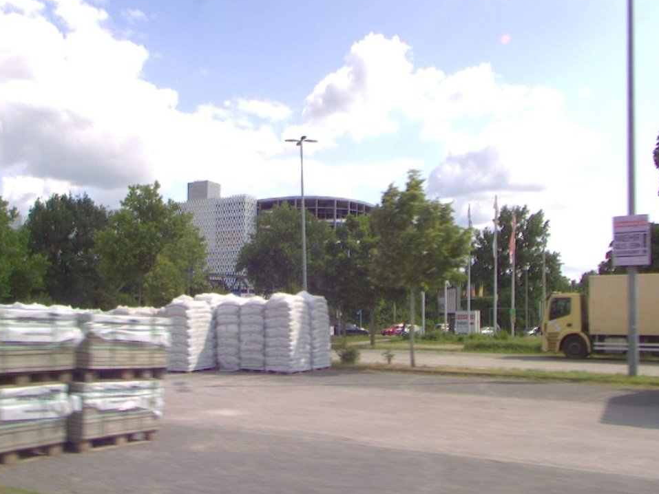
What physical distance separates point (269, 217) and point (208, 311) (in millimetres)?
53320

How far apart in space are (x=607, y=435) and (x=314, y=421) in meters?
4.06

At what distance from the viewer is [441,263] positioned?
2035 centimetres

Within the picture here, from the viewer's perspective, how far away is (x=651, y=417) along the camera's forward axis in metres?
11.6

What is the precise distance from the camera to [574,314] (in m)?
31.3

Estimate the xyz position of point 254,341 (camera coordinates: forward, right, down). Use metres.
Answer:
(18.93, -2.14, 2.58)

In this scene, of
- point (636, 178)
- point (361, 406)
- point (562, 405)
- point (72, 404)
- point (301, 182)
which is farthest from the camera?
point (301, 182)

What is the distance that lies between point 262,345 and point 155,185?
165ft

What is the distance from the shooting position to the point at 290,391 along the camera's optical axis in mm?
14596

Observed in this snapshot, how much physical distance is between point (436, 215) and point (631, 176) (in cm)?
482

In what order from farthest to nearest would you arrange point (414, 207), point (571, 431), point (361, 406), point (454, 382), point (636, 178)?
point (414, 207) > point (636, 178) > point (454, 382) > point (361, 406) > point (571, 431)

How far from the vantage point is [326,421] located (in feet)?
33.4

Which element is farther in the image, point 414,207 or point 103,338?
point 414,207

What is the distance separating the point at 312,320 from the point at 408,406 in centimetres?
779

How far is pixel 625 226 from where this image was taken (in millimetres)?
17901

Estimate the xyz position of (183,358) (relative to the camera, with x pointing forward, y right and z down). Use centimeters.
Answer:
(1848, -410, 301)

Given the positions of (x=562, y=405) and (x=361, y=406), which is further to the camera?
(x=562, y=405)

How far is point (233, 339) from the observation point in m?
19.3

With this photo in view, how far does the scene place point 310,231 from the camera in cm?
7110

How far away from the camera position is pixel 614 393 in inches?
593

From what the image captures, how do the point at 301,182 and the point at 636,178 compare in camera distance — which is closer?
the point at 636,178

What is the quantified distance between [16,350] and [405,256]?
15.2 meters

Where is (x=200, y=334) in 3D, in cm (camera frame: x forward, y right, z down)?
(1891, -371, 241)
